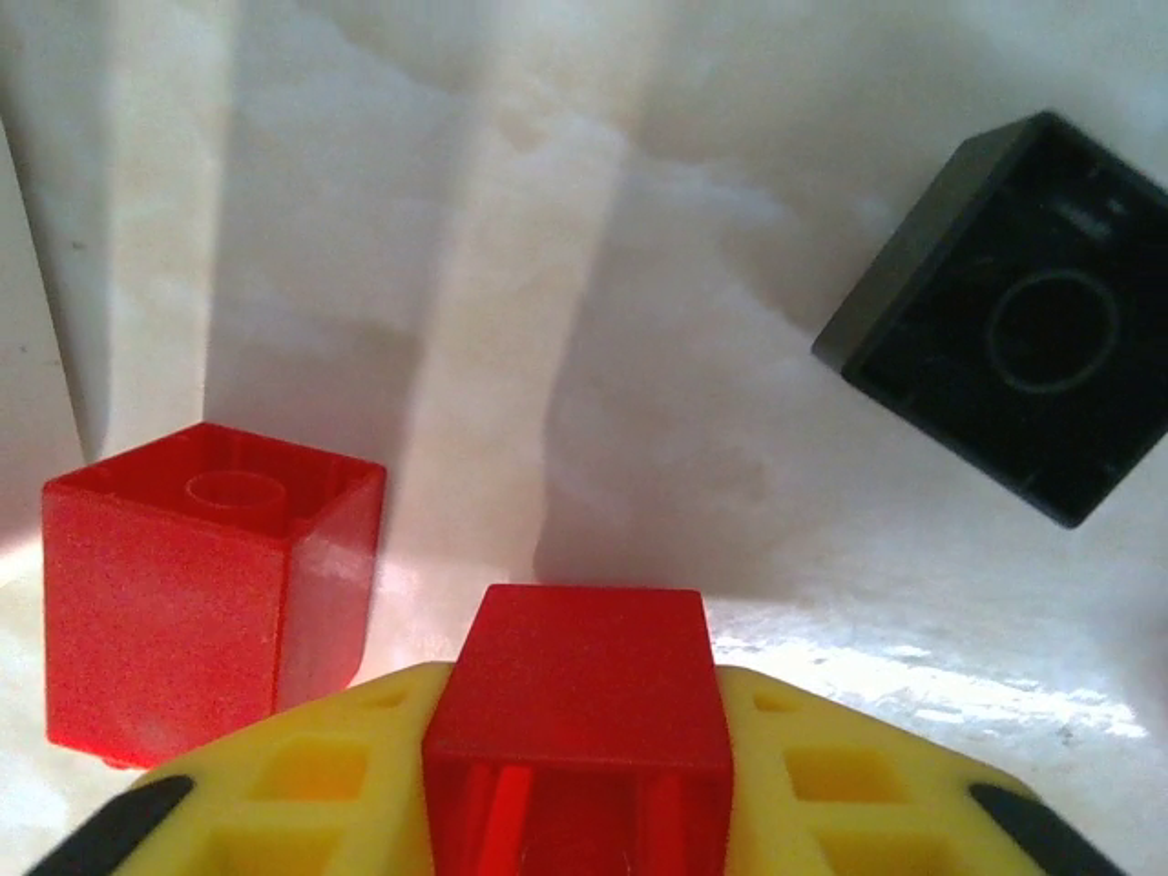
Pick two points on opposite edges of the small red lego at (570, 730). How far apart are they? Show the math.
Physical size: about 3.1 cm
Opposite edges: (427, 730), (727, 730)
Apparent size = 727 - 427 = 300 px
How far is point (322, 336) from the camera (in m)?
0.11
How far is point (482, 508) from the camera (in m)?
0.11
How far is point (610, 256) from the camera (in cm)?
10.0
